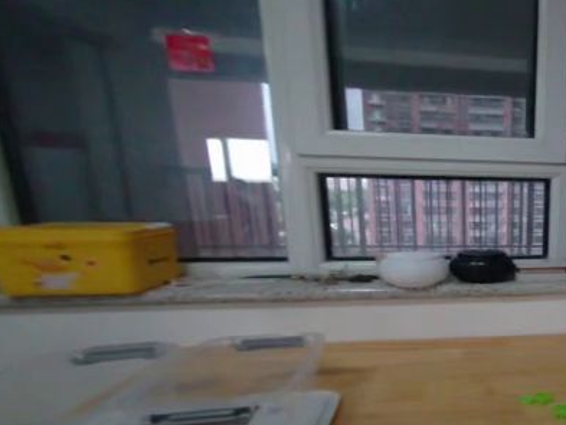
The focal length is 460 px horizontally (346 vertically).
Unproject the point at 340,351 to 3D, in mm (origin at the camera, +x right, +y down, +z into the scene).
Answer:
(80, 337, 905)

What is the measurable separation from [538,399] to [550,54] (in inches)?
35.88

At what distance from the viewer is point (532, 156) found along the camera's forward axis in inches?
37.56

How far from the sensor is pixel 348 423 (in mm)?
639

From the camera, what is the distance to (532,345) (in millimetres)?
820

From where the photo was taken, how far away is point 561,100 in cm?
91.1

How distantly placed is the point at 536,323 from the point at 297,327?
462 millimetres

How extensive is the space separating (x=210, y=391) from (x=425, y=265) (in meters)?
0.432

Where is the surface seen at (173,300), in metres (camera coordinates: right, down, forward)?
(-0.177, 0.211, 1.028)

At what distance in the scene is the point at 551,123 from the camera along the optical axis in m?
0.915

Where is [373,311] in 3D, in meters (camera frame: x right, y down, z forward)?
(0.138, 0.241, 0.896)

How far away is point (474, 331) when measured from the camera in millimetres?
886

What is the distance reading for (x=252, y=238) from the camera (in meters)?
4.375

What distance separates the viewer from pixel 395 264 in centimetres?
95.4

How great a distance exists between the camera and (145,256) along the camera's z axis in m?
1.079
